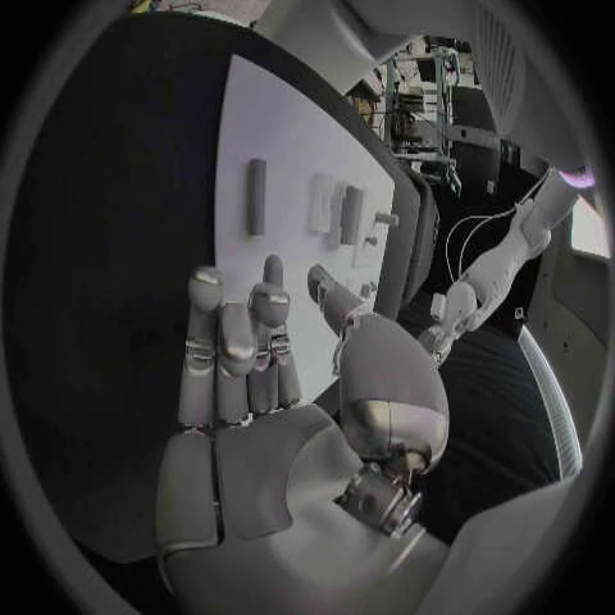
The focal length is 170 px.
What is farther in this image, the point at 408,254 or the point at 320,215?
the point at 408,254

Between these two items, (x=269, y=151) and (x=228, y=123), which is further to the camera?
(x=269, y=151)

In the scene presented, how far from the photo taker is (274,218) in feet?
0.524

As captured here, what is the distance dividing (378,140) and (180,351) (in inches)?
15.35

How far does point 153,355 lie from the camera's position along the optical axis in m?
0.114

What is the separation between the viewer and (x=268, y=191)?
0.477 feet

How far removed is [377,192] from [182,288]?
1.078 ft

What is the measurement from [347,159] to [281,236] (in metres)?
0.138

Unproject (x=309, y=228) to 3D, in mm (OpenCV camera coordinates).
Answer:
(7, -73, 194)

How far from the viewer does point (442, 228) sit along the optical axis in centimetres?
182.4

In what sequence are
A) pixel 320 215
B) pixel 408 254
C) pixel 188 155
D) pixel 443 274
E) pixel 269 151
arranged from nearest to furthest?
pixel 188 155
pixel 269 151
pixel 320 215
pixel 408 254
pixel 443 274

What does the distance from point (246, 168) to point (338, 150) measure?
0.132 metres

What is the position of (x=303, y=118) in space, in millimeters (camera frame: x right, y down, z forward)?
(0, -158, 140)

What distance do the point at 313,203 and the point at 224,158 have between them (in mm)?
107

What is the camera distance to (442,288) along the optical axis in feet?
7.007

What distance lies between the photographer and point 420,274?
121.4 centimetres

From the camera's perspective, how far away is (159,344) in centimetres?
11.6

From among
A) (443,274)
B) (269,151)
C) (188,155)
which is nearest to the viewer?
(188,155)

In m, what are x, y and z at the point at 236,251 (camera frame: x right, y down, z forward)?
(-0.059, -0.039, 0.142)

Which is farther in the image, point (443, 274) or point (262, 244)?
point (443, 274)

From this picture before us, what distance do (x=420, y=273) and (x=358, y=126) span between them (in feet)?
4.290

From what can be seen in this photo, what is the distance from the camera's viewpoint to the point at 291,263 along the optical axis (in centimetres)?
19.2

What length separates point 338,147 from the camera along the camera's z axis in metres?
0.185
